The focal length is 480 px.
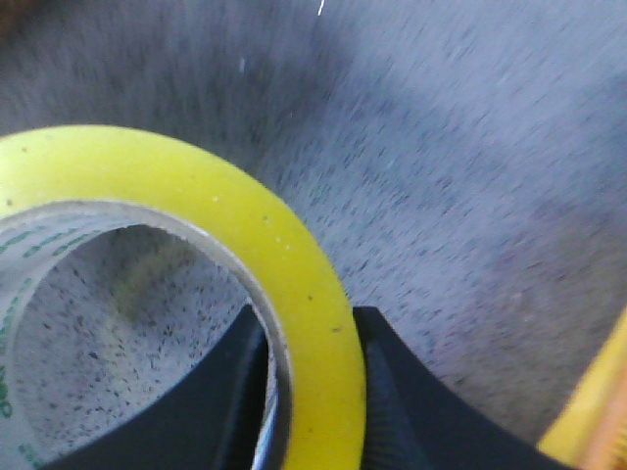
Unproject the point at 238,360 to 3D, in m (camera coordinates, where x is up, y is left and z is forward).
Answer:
(-0.024, 0.013, 0.086)

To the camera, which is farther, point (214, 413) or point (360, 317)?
point (360, 317)

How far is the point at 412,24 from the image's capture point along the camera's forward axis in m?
0.265

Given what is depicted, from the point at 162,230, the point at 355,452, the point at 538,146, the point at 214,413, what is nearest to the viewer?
the point at 214,413

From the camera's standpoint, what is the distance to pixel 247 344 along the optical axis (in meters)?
0.092

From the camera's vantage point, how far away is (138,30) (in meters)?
0.236

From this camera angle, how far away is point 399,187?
245 millimetres

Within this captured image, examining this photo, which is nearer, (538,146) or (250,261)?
(250,261)

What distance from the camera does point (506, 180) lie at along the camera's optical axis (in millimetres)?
248

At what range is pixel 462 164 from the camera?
251 millimetres

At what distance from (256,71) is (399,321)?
0.465ft

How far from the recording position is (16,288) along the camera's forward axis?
127mm

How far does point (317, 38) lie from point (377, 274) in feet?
0.412

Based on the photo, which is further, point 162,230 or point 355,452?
point 162,230

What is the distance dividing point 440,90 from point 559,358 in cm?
14.7

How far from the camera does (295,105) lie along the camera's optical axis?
244 millimetres

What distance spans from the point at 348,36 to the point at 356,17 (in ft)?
0.043

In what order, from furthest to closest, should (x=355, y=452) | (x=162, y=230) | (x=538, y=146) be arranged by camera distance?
1. (x=538, y=146)
2. (x=162, y=230)
3. (x=355, y=452)

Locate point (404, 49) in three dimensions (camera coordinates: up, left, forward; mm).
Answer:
(94, -51, 261)

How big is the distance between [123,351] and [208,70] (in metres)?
0.138

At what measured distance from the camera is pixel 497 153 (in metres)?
0.254

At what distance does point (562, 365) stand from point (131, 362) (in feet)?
0.655

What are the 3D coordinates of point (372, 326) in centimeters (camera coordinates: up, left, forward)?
(-2.1, -1.3, 10.1)
